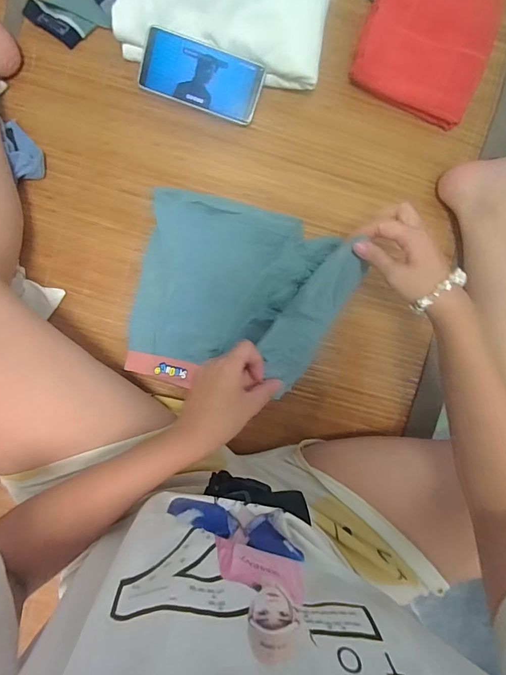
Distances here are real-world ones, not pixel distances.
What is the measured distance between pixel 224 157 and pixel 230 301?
200 mm

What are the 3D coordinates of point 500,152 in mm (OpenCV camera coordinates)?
(361, -273, 547)

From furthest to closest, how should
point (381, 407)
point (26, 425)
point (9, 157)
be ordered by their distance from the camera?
point (381, 407), point (9, 157), point (26, 425)

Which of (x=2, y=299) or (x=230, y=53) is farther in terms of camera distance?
(x=230, y=53)

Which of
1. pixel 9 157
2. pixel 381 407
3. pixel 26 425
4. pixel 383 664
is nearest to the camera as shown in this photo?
pixel 383 664

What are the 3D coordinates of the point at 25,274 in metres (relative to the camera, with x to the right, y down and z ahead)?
(-0.308, -0.087, 0.479)

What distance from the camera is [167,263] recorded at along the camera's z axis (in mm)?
494

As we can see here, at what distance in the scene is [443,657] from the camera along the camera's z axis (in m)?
0.25

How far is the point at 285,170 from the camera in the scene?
0.51m

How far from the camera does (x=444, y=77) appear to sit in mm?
491

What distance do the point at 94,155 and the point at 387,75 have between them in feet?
1.35

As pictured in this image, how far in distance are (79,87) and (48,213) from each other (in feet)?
0.59

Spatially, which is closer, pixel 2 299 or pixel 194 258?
pixel 2 299

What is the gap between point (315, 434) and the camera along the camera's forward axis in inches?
22.16

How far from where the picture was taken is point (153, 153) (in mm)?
486

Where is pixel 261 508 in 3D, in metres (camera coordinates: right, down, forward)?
(0.007, 0.152, 0.340)

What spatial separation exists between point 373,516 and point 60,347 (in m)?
0.41

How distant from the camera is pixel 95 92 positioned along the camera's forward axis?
0.48 m

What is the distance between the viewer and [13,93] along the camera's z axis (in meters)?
0.47

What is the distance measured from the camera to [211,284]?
50.8 centimetres

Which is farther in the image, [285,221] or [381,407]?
[381,407]

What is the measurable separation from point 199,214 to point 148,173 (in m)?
0.09

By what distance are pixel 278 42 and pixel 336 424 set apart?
1.707 ft
